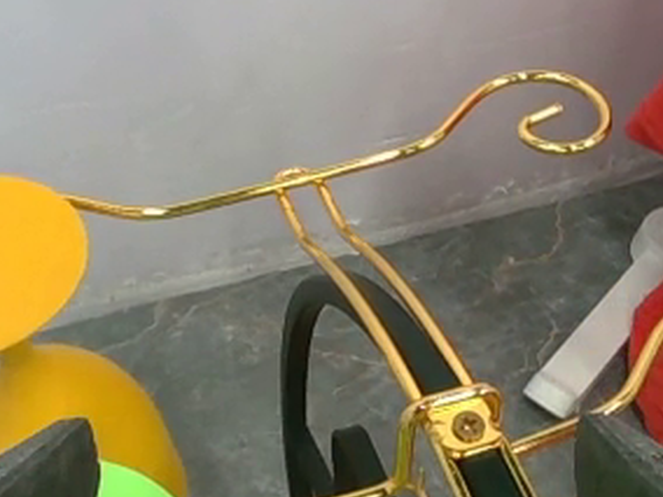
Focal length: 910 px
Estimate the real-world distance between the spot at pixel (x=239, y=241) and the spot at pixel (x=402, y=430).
39.9 centimeters
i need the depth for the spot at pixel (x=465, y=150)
62.1 centimeters
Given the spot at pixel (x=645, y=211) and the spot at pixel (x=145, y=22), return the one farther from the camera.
the spot at pixel (x=645, y=211)
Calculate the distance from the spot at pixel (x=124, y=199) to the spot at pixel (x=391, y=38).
18.3 centimeters
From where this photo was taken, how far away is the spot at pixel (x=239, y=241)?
61.1 centimeters
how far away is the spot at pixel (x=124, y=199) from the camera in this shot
55.1 centimeters
